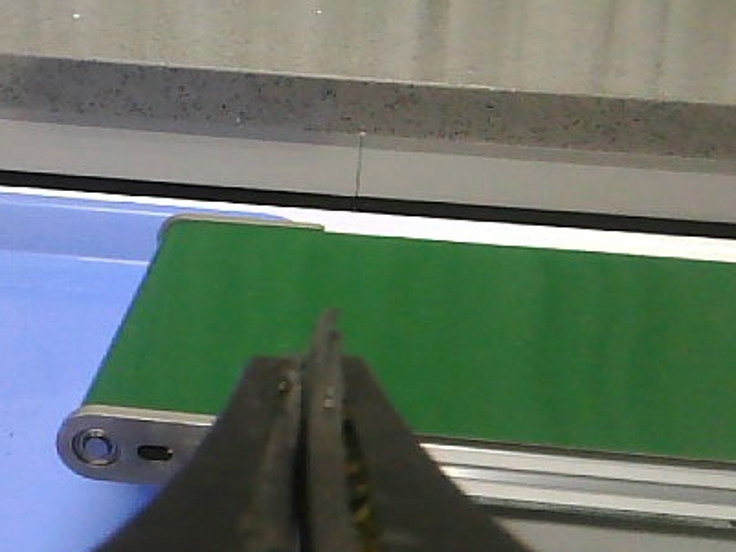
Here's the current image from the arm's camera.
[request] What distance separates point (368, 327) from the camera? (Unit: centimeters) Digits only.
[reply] 36.7
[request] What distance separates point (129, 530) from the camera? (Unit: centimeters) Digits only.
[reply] 7.6
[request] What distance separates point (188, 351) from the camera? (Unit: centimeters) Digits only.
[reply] 34.1
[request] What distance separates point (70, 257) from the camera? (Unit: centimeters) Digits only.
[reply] 52.5
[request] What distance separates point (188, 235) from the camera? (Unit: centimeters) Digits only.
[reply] 42.4
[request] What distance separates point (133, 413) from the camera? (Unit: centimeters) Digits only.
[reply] 30.2
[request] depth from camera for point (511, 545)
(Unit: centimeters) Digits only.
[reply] 7.6
